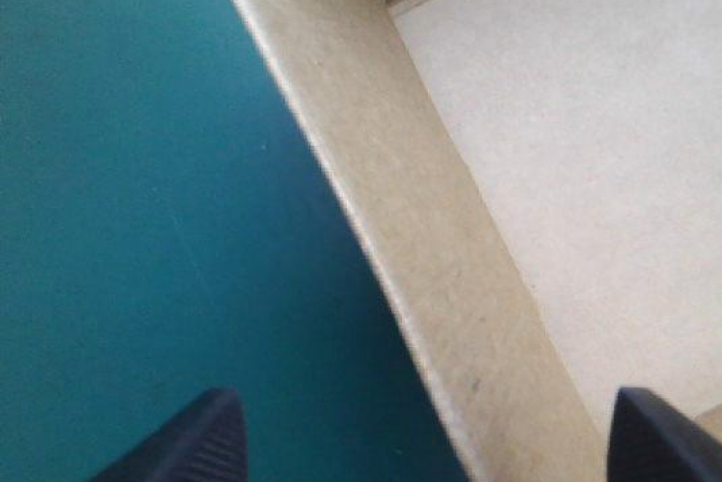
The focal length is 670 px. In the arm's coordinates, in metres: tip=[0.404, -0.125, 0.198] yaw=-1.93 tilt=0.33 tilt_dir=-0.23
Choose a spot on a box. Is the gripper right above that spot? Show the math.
Box: at (595, 173)
Going straight down, the gripper lands at: (435, 435)
Gap right in the picture ≈ 0.054 m
Gap up in the picture ≈ 0.056 m
Picture right, in the arm's axes = (cos(yaw), sin(yaw)) = (cos(-1.93), sin(-1.93)) = (-0.352, -0.936)
Picture up, in the arm's axes = (-sin(yaw), cos(yaw)) = (0.936, -0.352)
Move = gap right * picture right + gap up * picture up = 0.054 * (-0.352, -0.936) + 0.056 * (0.936, -0.352) = (0.033, -0.070) m
Target = tip + move = (0.404, -0.125) + (0.033, -0.070) = (0.437, -0.195) m
Length of the move = sqrt(0.033^2 + (-0.070)^2) = 0.077 m
Lined up (within 0.02 m)? 0.077 >= 0.02, so no
